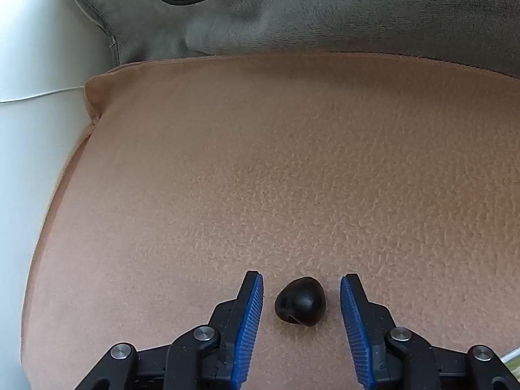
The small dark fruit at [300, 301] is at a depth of 12 centimeters.
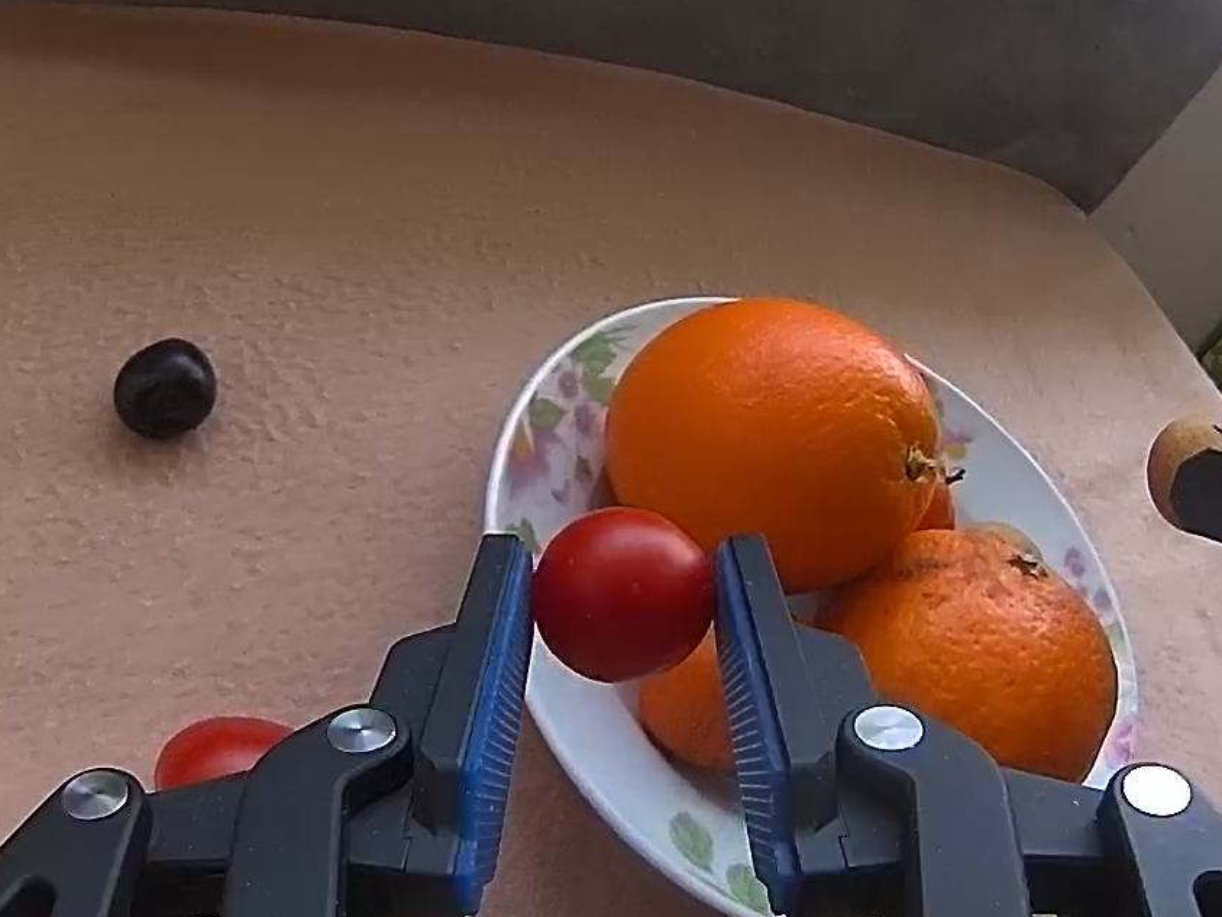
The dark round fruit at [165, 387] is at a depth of 18 centimeters.
